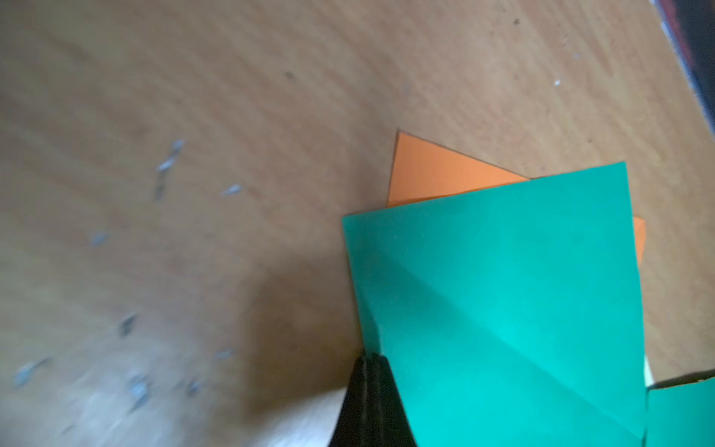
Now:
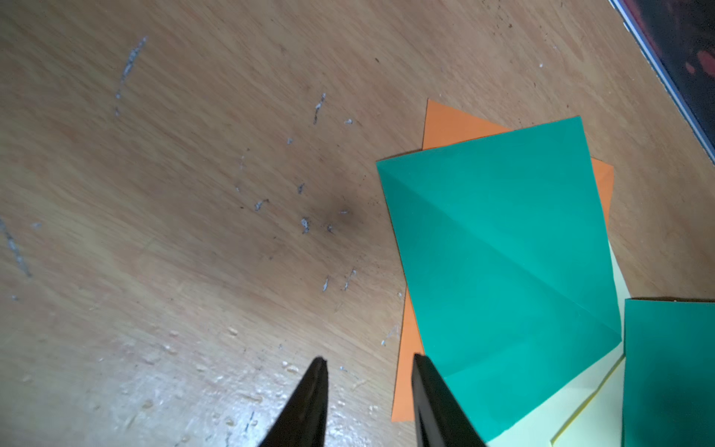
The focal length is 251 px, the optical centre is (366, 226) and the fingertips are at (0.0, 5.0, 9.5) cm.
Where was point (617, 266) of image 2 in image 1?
[646, 356]
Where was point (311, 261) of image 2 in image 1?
out of view
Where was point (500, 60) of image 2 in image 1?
[500, 74]
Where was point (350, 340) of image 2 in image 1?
out of view
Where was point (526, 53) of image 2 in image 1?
[537, 64]
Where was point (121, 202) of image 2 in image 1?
out of view
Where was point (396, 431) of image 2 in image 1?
out of view
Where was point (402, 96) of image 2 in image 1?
[337, 138]
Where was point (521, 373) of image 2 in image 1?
out of view
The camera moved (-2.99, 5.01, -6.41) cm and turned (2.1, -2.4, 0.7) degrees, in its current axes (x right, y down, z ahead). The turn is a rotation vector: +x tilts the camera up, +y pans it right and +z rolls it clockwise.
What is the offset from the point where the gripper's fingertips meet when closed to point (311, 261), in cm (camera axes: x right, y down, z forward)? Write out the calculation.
Match in image 1: out of view, so can't triangulate
Estimated depth: about 14.0 cm
Right of the camera = (x - centre x) * depth / focal length = (311 - 366) * 14.0 / 251 = -3.1 cm
Down from the camera = (y - centre y) * depth / focal length = (261 - 226) * 14.0 / 251 = 2.0 cm
Offset = (right, down, depth) - fingertips = (-3.1, 2.0, 14.0) - (0.0, 5.0, 9.5) = (-3.1, -3.0, 4.5) cm
Between the fingers? no
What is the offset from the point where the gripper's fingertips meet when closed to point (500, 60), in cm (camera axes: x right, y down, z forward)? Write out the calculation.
Match in image 1: (500, 74)
Lens distortion: small, but non-square pixels can throw off triangulation
Estimated depth: about 18.5 cm
Right of the camera: about 9.9 cm
Down from the camera: about -11.5 cm
Offset = (right, down, depth) - fingertips = (9.9, -11.5, 18.5) - (0.0, 5.0, 9.5) = (9.9, -16.5, 9.0) cm
Between the fingers? no
